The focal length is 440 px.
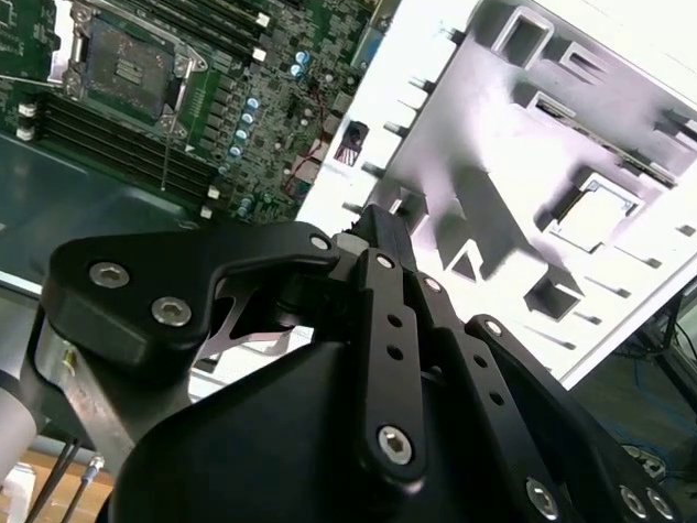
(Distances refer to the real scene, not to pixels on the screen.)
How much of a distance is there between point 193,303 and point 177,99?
0.297 metres

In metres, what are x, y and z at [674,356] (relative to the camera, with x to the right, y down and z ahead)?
(0.855, 0.248, 1.132)

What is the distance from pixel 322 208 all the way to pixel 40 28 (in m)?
0.271

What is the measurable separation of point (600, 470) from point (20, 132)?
1.352ft

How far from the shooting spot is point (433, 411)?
87 millimetres

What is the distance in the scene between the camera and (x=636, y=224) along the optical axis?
0.391 metres

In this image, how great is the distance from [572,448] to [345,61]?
291 mm

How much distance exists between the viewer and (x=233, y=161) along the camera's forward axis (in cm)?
35.4

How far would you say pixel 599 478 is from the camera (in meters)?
0.082

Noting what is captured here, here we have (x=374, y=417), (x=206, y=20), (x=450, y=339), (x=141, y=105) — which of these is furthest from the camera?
(x=141, y=105)

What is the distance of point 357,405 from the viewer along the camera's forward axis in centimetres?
7.0

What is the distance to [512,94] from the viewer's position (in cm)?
33.2

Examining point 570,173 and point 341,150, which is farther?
point 570,173

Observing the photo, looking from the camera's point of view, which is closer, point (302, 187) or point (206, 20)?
point (206, 20)

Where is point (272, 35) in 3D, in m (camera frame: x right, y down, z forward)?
(-0.053, -0.157, 0.300)

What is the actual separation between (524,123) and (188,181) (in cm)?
27.7

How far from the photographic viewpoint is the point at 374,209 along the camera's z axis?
0.162m

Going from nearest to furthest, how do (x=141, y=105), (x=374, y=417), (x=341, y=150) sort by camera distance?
(x=374, y=417)
(x=341, y=150)
(x=141, y=105)

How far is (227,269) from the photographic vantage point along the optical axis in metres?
0.092

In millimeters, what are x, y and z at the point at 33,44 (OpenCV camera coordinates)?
(-230, -158, 314)

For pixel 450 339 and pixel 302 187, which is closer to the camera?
pixel 450 339

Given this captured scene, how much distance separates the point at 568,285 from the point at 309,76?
281 mm

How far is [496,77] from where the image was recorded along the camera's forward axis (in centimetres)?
32.6
